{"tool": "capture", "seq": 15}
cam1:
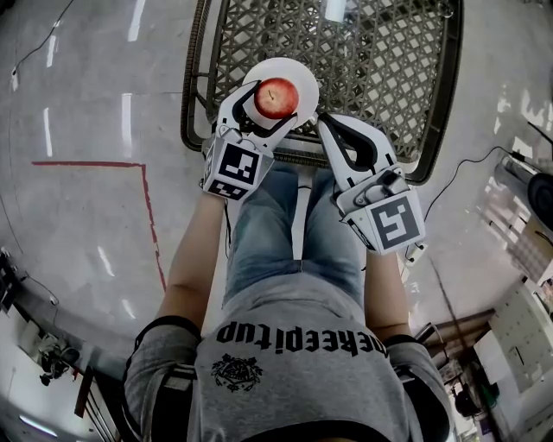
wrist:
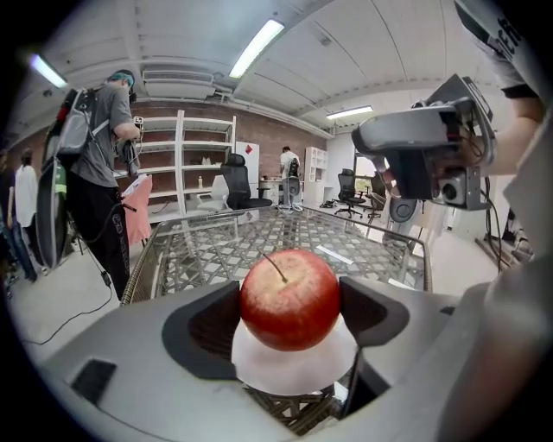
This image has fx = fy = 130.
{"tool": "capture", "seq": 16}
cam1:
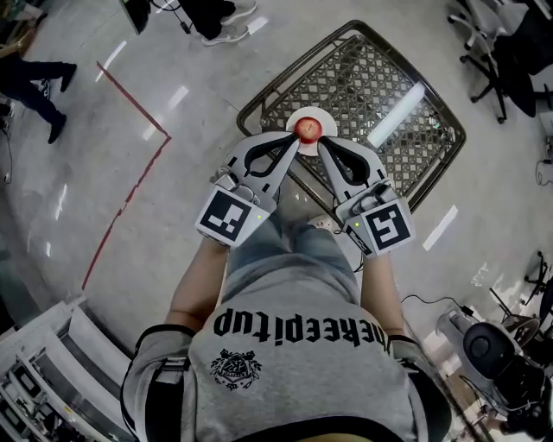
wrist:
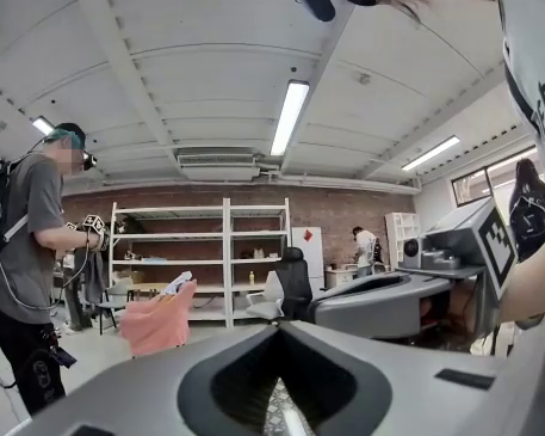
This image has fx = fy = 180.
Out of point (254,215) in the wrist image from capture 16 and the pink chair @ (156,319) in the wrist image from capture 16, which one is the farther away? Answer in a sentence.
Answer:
Depth comparison of point (254,215) in the wrist image from capture 16 and the pink chair @ (156,319) in the wrist image from capture 16: the farther is point (254,215) in the wrist image from capture 16.
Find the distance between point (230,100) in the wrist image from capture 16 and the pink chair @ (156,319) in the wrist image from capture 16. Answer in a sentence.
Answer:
The real-world distance between point (230,100) in the wrist image from capture 16 and the pink chair @ (156,319) in the wrist image from capture 16 is approximately 7.4 ft.
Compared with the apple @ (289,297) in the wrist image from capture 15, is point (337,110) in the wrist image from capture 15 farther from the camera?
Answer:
Yes.
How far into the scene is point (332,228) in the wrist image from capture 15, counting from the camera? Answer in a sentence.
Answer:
The depth of point (332,228) in the wrist image from capture 15 is 1.4 ft.
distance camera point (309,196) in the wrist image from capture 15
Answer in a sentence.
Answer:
The distance from the camera to point (309,196) in the wrist image from capture 15 is 11.6 ft.
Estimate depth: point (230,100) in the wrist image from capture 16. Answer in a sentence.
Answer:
The distance between the lens and point (230,100) in the wrist image from capture 16 is 6.0 ft.
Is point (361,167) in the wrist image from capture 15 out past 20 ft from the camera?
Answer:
No.
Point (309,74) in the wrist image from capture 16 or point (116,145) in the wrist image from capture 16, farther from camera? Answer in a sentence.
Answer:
For point (309,74) in the wrist image from capture 16 versus point (116,145) in the wrist image from capture 16, the deeper object is point (116,145) in the wrist image from capture 16.
